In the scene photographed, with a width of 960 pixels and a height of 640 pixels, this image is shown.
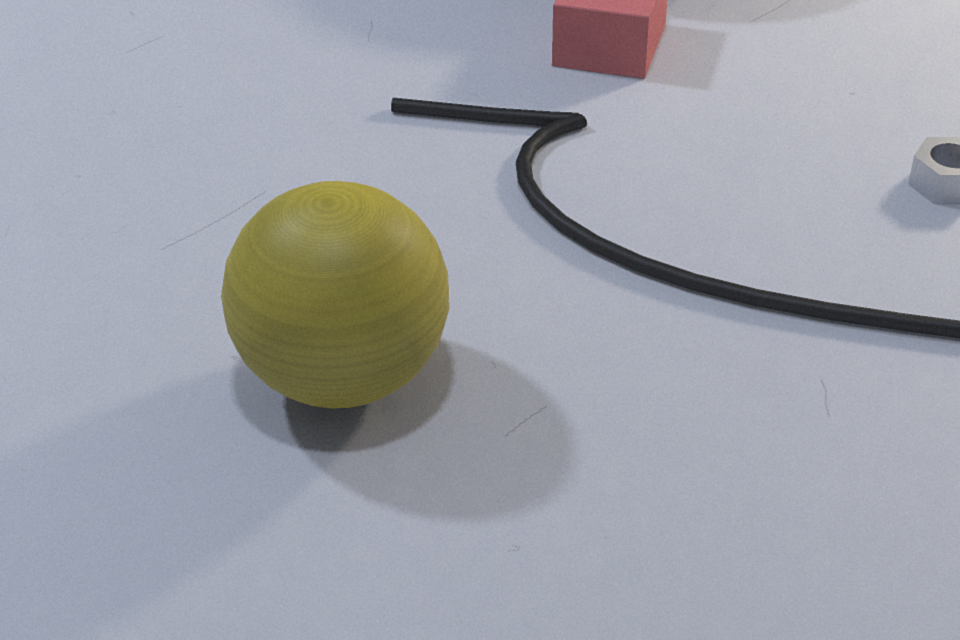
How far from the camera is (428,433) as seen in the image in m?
0.513

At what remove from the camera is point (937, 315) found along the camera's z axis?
555 mm

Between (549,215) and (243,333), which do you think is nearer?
(243,333)

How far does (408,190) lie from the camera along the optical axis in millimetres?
615

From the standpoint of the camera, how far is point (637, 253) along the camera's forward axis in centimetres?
57.5

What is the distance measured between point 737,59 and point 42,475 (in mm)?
352

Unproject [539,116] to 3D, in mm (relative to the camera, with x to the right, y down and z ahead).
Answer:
(24, -83, 644)

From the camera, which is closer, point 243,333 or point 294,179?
point 243,333

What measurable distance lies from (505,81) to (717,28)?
0.343 feet

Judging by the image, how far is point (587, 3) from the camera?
664 millimetres

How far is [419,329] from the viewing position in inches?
19.23

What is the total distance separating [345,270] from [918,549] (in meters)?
0.191

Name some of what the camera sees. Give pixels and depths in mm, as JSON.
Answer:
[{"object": "block", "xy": [607, 35], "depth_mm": 666}]

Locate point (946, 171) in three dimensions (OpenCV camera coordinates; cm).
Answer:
(17.6, -5.6, 59.8)

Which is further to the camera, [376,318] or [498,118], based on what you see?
[498,118]

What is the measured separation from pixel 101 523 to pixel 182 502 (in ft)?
0.082

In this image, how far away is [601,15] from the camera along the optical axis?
0.661 meters

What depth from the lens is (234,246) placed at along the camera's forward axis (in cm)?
49.7
